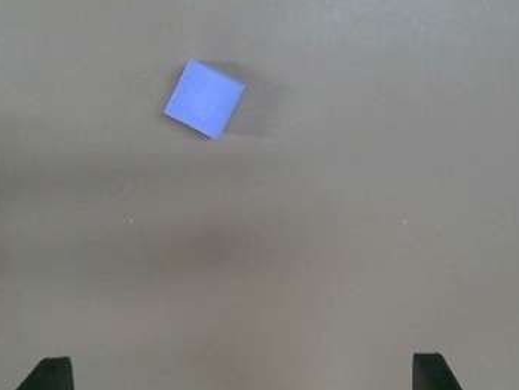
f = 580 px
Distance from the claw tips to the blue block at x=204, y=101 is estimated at 43 cm.
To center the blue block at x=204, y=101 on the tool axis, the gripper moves 6 cm to the left and 6 cm up.
